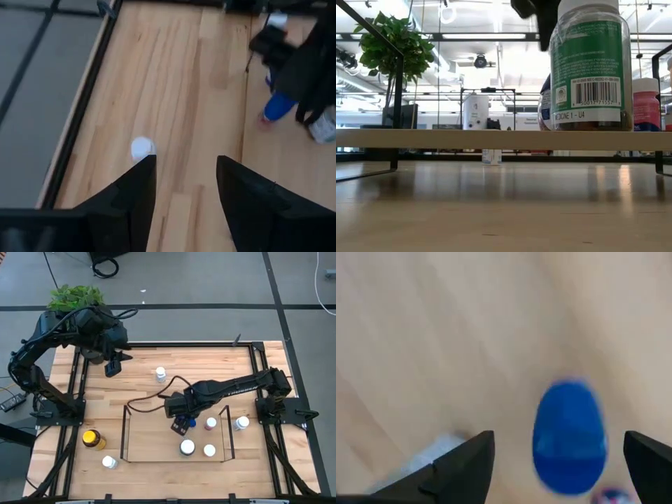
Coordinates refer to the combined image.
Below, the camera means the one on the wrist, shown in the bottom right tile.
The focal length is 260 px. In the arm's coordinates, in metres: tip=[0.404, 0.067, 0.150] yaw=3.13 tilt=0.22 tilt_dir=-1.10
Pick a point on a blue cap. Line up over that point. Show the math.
Blue cap: pixel (569, 446)
Where the gripper would land: (564, 422)
Gap right in the image ≈ 0.003 m
Gap up in the image ≈ -0.012 m
Image right, in the arm's axes = (cos(yaw), sin(yaw)) = (cos(3.13), sin(3.13)) = (-1.000, 0.012)
Image up, in the arm's axes = (-sin(yaw), cos(yaw)) = (-0.012, -1.000)
Move = gap right × image right + gap up × image up = 0.003 × (-1.000, 0.012) + (-0.012) × (-0.012, -1.000) = (-0.003, 0.012) m
New position = tip + move = (0.404, 0.067) + (-0.003, 0.012) = (0.401, 0.079) m
Length of the move = √((-0.003)² + 0.012²) = 0.012 m
Lined up to begin with (within 0.02 m)? 0.012 < 0.02, so yes
